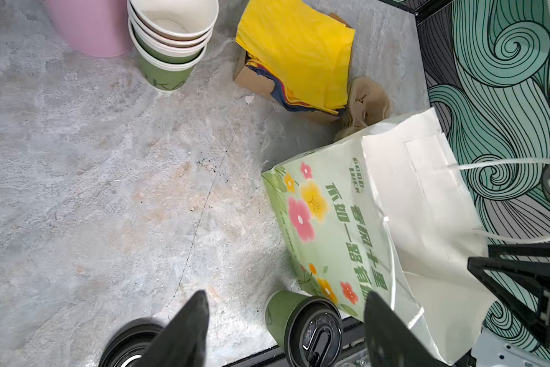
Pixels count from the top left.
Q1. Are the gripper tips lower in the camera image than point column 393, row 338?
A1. No.

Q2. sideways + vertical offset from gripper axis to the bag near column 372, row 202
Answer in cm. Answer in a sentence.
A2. To line the gripper up with the bag near column 372, row 202 in its own frame, it should move 8.2 centimetres right and 6.2 centimetres down.

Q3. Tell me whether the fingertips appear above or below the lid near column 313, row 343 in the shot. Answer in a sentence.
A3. The fingertips appear above the lid near column 313, row 343 in the shot.

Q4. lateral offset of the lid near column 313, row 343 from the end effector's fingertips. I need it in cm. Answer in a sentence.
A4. Measured sideways from the fingers, the position of the lid near column 313, row 343 is 3.4 centimetres right.

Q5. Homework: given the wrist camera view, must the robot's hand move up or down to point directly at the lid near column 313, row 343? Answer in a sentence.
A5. For the fingers to point right at the lid near column 313, row 343, the wrist-cam view says move down.

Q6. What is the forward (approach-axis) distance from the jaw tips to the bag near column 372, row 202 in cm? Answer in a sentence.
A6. Projected onto the approach axis, the distance from the fingertips to the bag near column 372, row 202 comes to 13.7 centimetres.

